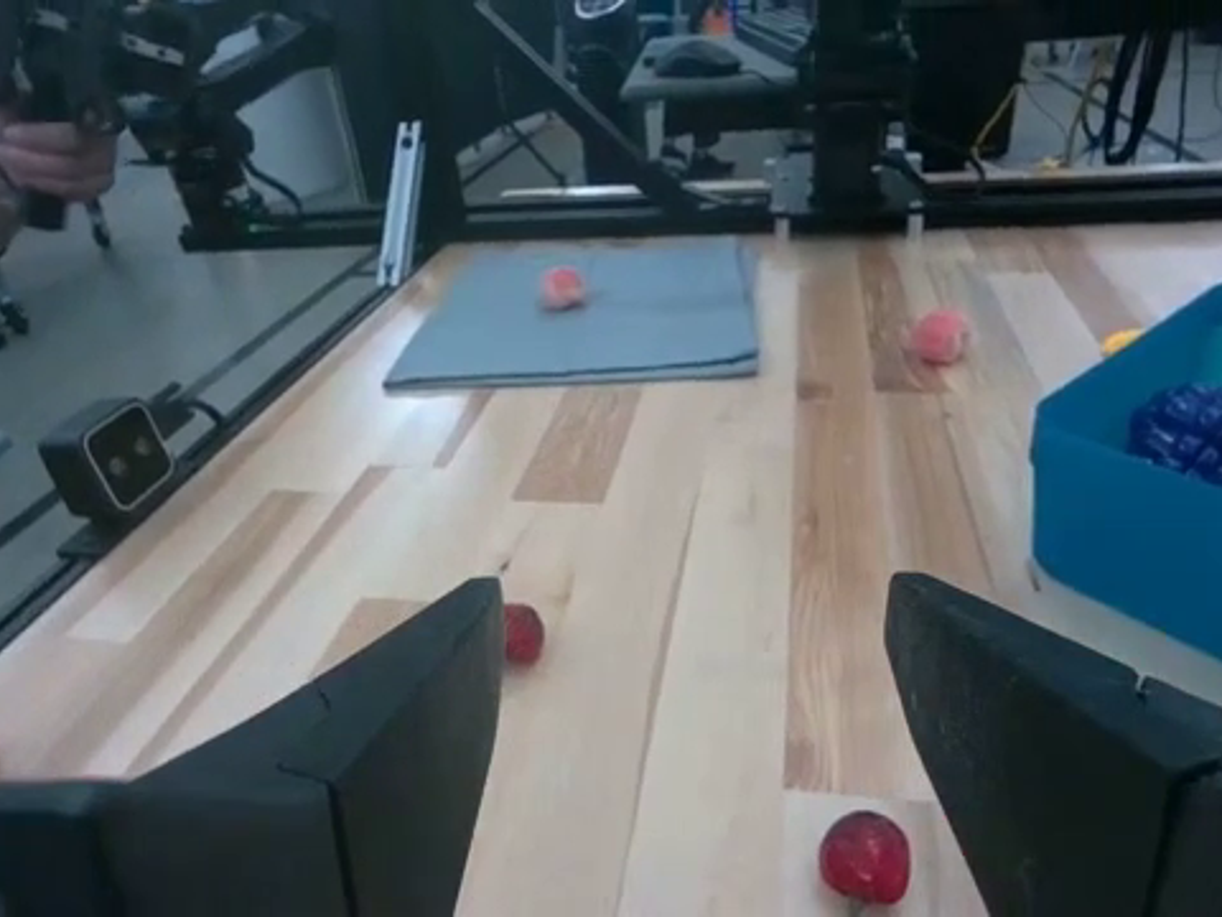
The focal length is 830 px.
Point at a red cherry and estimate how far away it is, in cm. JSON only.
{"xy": [866, 844], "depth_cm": 21.6}
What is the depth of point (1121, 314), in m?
0.513
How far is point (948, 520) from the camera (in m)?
0.357
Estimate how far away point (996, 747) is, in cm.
8.1
